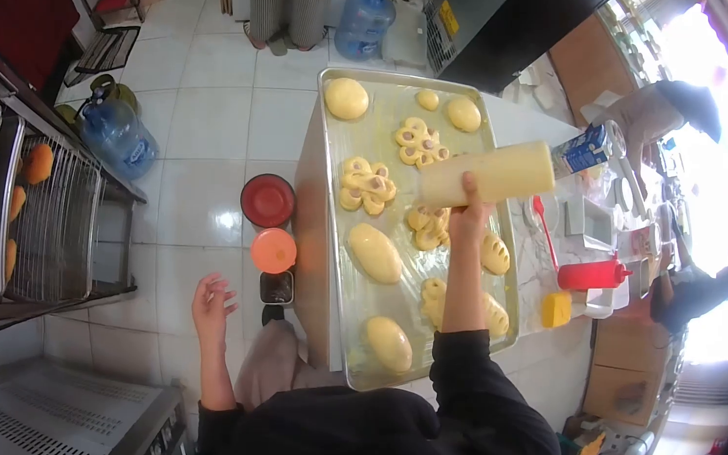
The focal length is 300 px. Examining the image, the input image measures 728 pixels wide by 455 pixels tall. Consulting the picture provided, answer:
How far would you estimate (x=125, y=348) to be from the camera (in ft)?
3.042

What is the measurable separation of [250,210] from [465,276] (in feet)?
2.919

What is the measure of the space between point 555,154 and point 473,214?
20.03 inches

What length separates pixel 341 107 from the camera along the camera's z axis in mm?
518

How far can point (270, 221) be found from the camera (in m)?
1.125

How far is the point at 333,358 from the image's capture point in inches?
18.57

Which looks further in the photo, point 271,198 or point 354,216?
point 271,198

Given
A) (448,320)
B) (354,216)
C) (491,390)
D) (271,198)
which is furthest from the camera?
(271,198)

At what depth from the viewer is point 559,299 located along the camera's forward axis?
603 mm

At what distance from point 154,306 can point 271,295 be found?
1.726ft

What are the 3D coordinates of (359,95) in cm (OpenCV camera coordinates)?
(-0.2, -24.6, 52.5)

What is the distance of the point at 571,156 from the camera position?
621 mm

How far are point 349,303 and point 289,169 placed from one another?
3.132ft

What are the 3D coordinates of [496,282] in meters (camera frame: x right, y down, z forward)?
(0.287, 0.116, 0.592)

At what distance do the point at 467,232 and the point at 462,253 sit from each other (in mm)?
31

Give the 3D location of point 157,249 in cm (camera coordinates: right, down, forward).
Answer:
(-87.3, 10.0, 106.2)

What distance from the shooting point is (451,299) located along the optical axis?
0.428 meters

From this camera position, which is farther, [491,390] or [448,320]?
[448,320]

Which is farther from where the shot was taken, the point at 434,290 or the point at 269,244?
the point at 269,244

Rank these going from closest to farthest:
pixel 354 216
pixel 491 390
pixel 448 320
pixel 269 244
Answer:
pixel 491 390 → pixel 448 320 → pixel 354 216 → pixel 269 244

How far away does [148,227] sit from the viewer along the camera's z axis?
3.429ft

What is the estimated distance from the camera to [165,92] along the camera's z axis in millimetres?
1123

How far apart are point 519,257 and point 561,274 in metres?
0.194
